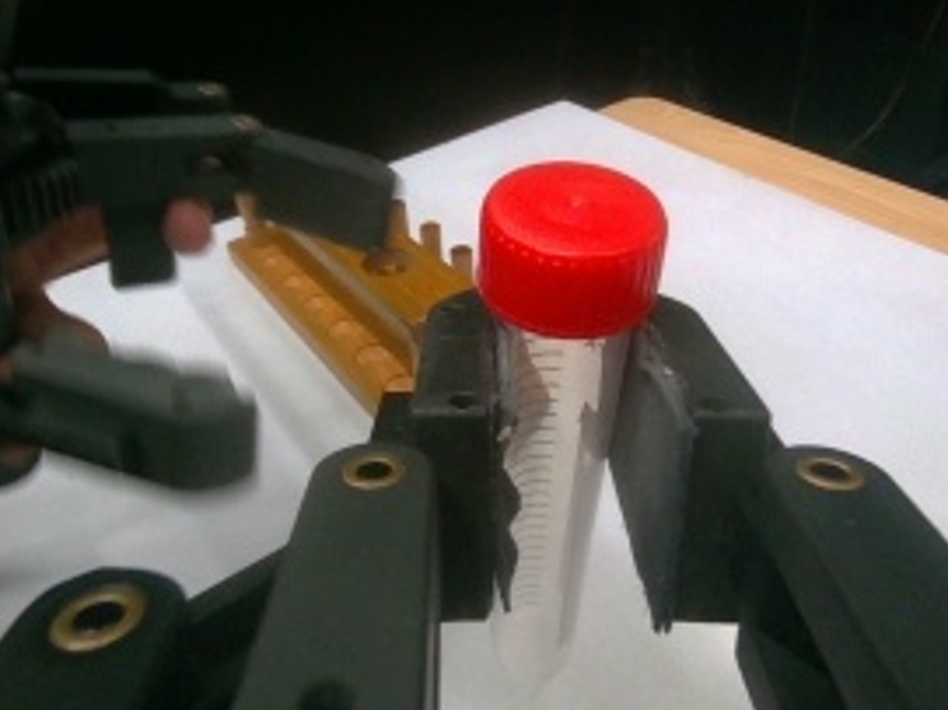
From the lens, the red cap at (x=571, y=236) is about 0.072m away.
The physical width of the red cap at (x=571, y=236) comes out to 0.017m.
